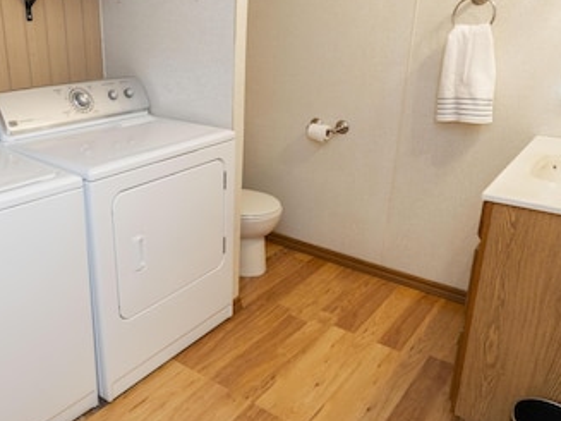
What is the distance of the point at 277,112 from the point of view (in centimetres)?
290

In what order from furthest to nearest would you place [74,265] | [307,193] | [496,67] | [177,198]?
[307,193] → [496,67] → [177,198] → [74,265]

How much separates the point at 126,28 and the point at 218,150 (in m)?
0.79

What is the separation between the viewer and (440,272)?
268 centimetres

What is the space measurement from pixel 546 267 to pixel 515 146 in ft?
3.01

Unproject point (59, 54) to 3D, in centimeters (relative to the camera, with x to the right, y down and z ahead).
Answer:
(-99, -70, 216)

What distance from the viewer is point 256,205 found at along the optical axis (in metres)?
2.68

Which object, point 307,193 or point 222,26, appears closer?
point 222,26

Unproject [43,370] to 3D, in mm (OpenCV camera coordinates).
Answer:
(-742, 500, 1516)

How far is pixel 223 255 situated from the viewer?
2208 mm

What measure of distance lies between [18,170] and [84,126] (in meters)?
0.57

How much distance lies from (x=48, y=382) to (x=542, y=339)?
1484 mm

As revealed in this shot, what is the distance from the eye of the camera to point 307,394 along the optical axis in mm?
1966

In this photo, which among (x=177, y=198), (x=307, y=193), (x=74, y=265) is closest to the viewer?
(x=74, y=265)

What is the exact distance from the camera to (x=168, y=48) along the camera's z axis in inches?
84.5

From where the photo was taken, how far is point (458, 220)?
2.56 meters

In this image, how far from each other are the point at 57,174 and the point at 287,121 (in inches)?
64.1

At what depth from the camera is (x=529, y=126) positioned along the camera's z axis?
2.27 metres

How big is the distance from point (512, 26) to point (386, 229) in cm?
107

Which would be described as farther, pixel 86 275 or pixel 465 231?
pixel 465 231

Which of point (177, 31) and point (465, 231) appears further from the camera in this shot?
point (465, 231)

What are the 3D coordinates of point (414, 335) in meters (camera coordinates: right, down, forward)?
(0.57, 0.55, 2.39)

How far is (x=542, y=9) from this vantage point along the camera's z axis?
2137 millimetres
